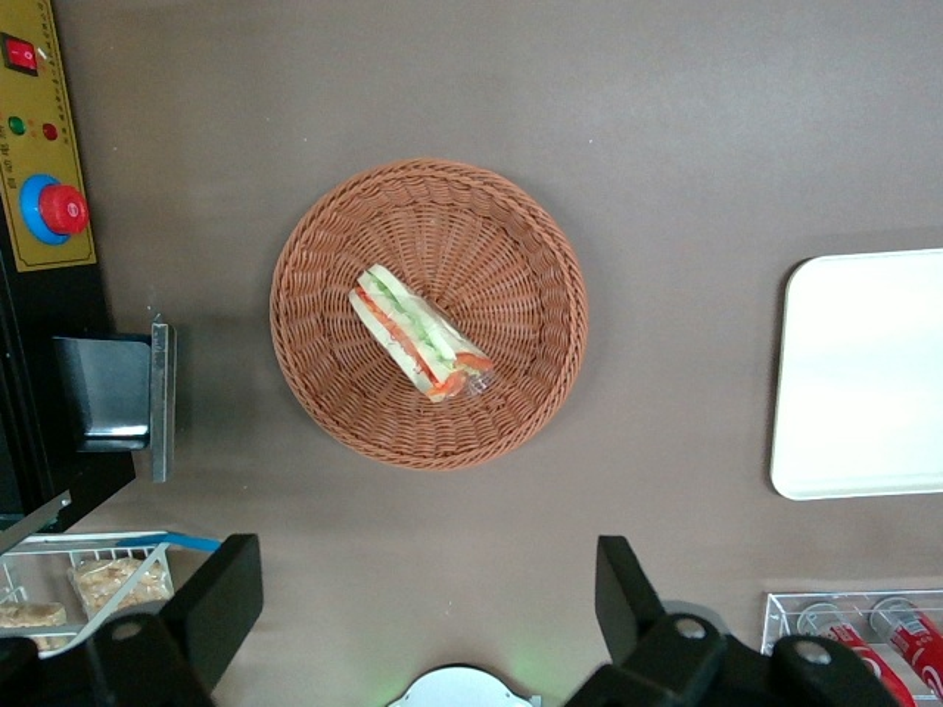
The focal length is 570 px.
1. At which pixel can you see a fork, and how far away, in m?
I can't answer that: there isn't a fork in the photo.
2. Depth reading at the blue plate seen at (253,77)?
I can't see the blue plate here.
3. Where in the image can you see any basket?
(318,237)
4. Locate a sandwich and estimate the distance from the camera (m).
(419,333), 0.489 meters
